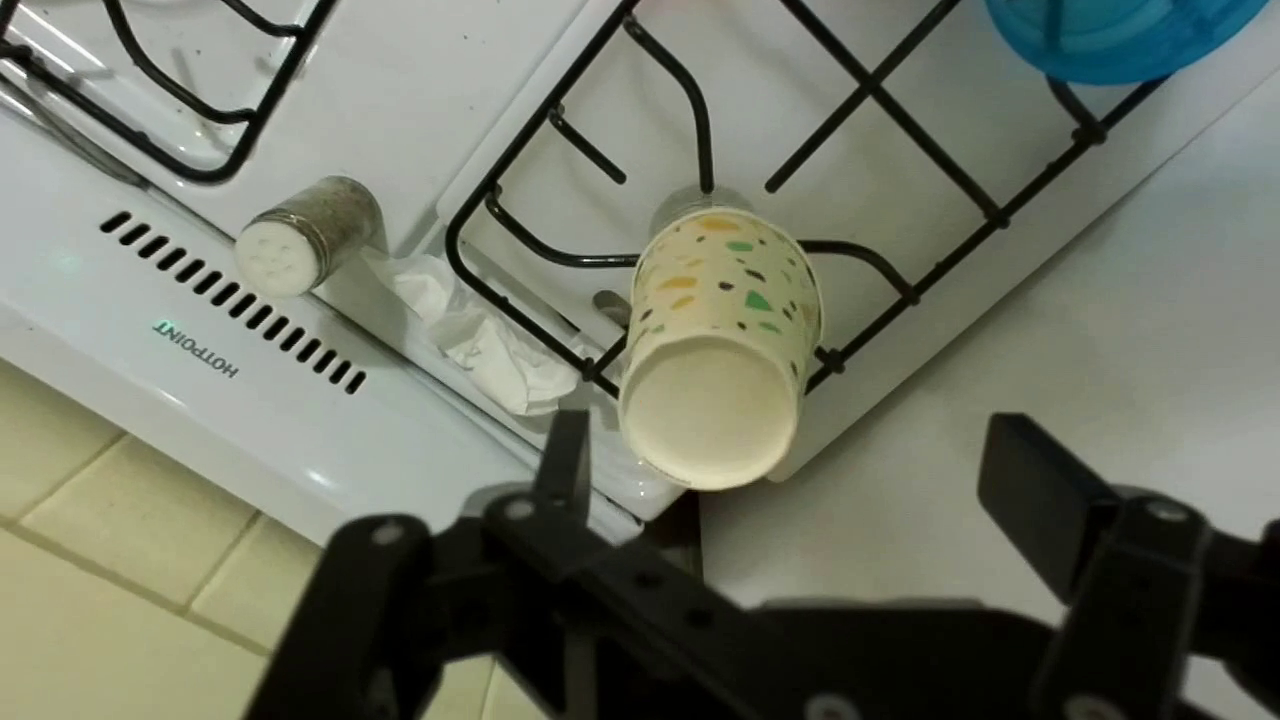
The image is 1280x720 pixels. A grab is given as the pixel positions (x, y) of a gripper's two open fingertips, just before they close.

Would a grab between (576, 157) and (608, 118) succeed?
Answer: Yes

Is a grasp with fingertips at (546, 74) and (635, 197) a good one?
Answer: No

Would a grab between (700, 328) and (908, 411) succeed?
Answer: No

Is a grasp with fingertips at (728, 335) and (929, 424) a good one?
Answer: No

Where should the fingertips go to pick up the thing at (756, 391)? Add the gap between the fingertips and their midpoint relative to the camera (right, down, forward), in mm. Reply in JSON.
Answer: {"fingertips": [[593, 359], [840, 343]], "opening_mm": 89, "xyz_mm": [26, -4, 267]}

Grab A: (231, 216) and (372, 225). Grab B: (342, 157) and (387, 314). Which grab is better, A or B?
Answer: A

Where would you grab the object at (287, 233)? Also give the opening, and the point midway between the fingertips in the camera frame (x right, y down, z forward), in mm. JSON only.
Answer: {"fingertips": [[262, 187], [345, 290]], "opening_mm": 64, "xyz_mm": [-178, -64, 385]}

